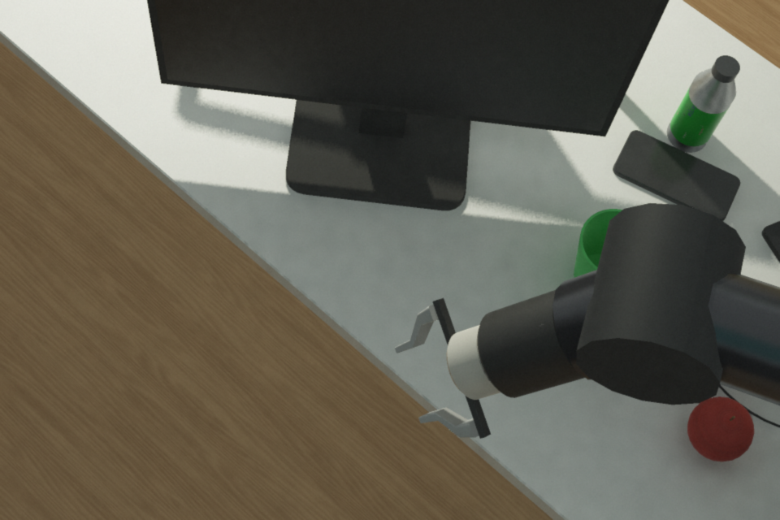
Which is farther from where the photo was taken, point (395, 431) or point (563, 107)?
point (395, 431)

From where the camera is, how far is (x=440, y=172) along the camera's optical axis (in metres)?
1.409

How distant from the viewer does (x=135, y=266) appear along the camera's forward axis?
2145mm

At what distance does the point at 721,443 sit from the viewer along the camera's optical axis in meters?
1.237

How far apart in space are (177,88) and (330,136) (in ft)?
0.668

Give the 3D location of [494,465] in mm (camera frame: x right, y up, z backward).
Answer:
(116, -229, -1285)

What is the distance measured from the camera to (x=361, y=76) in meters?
1.299

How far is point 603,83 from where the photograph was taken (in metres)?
1.270

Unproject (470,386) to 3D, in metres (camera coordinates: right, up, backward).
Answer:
(0.065, -0.103, -0.941)

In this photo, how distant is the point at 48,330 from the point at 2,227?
231mm

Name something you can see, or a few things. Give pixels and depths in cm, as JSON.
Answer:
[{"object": "phone", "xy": [676, 175], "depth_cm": 143.6}]

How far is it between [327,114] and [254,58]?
0.552 feet

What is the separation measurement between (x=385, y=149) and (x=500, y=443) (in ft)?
1.274

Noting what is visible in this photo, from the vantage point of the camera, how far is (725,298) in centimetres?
82.1

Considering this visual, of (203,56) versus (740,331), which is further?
(203,56)

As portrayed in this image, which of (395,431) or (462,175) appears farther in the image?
(395,431)

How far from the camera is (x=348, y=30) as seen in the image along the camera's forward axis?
4.021 feet

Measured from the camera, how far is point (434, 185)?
1400 mm
